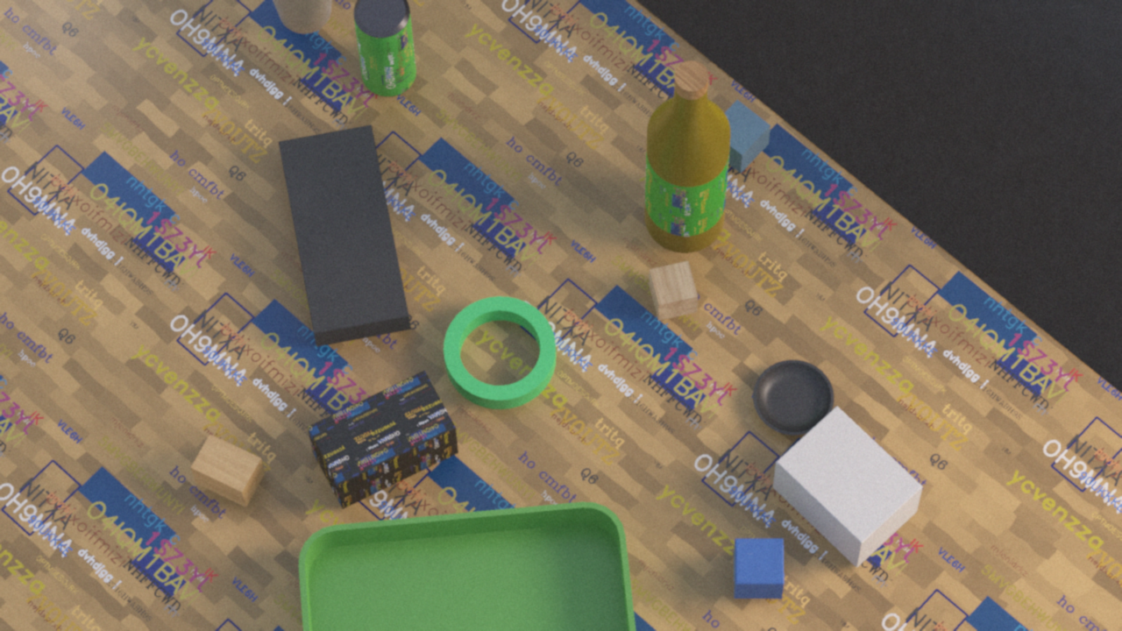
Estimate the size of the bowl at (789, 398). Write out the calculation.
Physical size ≈ 7.3 cm
Endpoints: (765, 423), (819, 369)
Size in the image = √((819 − 765)² + (423 − 369)²) = 76 px
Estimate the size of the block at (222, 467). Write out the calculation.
Physical size ≈ 6.2 cm
Endpoints: (197, 456), (258, 485)
Size in the image = √((258 − 197)² + (485 − 456)²) = 68 px
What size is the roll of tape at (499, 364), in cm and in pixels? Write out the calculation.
Physical size ≈ 10.9 cm
Endpoints: (499, 296), (499, 408)
Size in the image = 408 − 296 = 112 px
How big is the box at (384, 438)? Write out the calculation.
Physical size ≈ 12.6 cm
Endpoints: (322, 469), (445, 409)
Size in the image = √((445 − 322)² + (469 − 409)²) = 137 px
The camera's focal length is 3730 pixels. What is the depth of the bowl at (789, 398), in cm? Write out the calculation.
Depth = focal length × physical size ÷ size in the image = 3730 × 7.3 ÷ 76 = 358.3 cm
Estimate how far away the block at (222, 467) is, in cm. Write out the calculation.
Depth = focal length × physical size ÷ size in the image = 3730 × 6.2 ÷ 68 = 340.1 cm
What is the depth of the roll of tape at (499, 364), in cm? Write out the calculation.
Depth = focal length × physical size ÷ size in the image = 3730 × 10.9 ÷ 112 = 363.0 cm
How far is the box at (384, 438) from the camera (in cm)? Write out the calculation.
Depth = focal length × physical size ÷ size in the image = 3730 × 12.6 ÷ 137 = 343.1 cm
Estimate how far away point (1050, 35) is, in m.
3.761
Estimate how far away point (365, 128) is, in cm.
355.2
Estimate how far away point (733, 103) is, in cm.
355.0
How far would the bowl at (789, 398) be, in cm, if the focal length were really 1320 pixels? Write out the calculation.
Depth = focal length × physical size ÷ size in the image = 1320 × 7.3 ÷ 76 = 126.8 cm
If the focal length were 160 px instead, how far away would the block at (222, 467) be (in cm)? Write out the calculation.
Depth = focal length × physical size ÷ size in the image = 160 × 6.2 ÷ 68 = 14.6 cm
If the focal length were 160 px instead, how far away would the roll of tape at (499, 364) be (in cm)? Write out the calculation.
Depth = focal length × physical size ÷ size in the image = 160 × 10.9 ÷ 112 = 15.6 cm
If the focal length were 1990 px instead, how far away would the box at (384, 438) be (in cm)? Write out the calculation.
Depth = focal length × physical size ÷ size in the image = 1990 × 12.6 ÷ 137 = 183.0 cm
